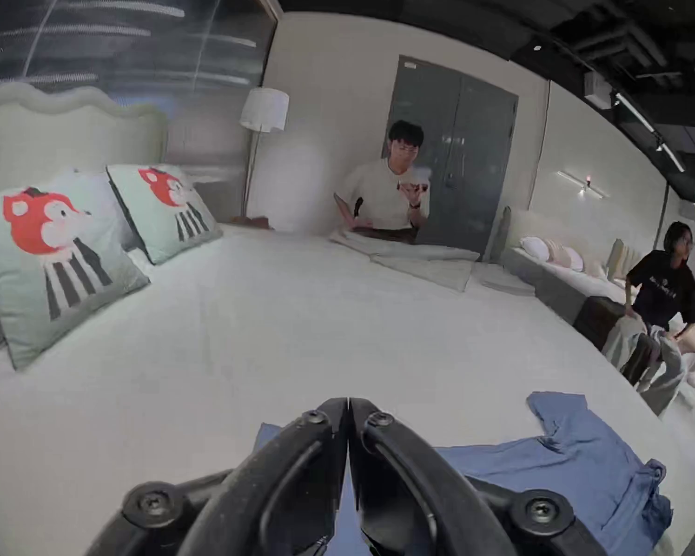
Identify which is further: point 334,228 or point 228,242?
point 334,228

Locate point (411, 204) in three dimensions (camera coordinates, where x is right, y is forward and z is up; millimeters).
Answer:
(362, 1453, 425)

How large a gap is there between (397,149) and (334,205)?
1387 mm

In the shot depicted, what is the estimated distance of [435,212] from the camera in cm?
276.7

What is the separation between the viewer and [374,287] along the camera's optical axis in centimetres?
79.6

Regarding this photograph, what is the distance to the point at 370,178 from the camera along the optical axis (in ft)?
5.080

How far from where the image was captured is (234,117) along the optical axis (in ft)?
6.367

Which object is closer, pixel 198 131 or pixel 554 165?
pixel 198 131

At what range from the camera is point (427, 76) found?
7.258 ft

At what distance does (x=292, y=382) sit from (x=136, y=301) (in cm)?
44.0

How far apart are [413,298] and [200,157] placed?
1.787 metres

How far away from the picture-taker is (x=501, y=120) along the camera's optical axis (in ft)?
7.649

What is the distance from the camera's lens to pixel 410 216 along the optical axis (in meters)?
1.565

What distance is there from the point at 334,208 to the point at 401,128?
1.464m

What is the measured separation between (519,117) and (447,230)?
168.6 cm

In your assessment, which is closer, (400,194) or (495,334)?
(495,334)

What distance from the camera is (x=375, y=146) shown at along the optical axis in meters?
2.508

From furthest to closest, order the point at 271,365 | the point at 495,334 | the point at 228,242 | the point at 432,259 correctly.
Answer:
the point at 432,259, the point at 228,242, the point at 495,334, the point at 271,365

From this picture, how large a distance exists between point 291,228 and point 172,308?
2370mm

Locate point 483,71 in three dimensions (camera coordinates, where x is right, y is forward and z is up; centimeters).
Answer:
(150.4, 212.9, 235.4)

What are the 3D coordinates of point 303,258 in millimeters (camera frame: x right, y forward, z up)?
(-157, 939, 71)

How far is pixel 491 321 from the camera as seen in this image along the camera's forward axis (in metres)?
0.694

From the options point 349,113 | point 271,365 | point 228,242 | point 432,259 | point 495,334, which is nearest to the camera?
point 271,365
